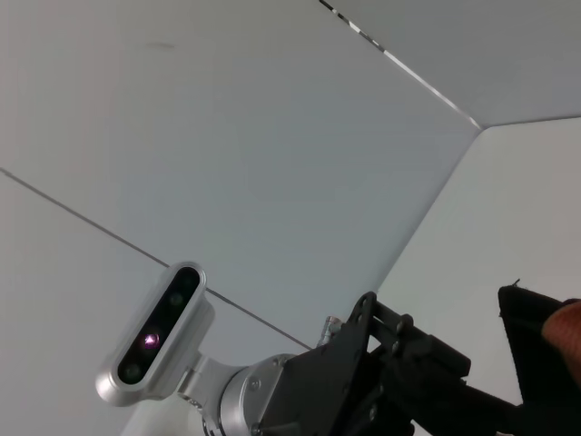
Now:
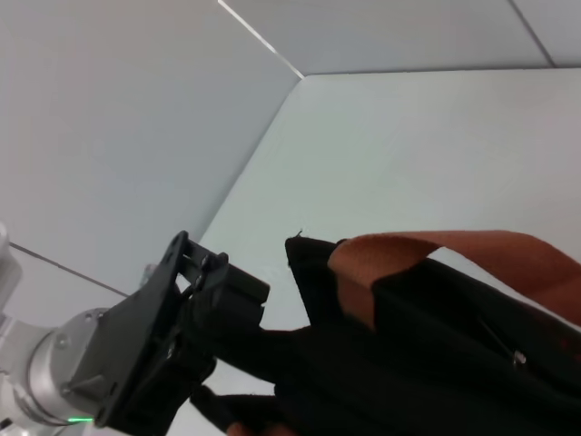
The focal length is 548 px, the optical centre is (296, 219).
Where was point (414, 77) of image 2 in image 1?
out of view
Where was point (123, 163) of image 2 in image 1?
[303, 216]
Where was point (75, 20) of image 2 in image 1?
[267, 90]
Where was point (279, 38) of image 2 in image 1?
[456, 91]
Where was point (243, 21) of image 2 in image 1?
[420, 78]
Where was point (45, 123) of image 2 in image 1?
[239, 181]
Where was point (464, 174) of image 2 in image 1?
out of view
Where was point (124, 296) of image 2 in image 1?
[301, 345]
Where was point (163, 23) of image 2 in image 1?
[344, 87]
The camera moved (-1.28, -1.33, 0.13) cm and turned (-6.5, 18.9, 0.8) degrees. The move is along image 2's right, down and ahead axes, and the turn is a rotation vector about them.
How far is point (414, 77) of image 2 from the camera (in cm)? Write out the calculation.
Same point in image 1: out of view, so can't triangulate
Depth by eye ~ 62.9 cm
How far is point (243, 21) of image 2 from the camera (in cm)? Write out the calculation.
Same point in image 1: (420, 78)
Lens distortion: small
Without the rotation = (420, 78) rotated by (6.5, -18.9, -0.8) degrees = (235, 12)
Shift in y = 12 - 21 = -9 px, too small to triangulate
Depth by eye ~ 76.5 cm
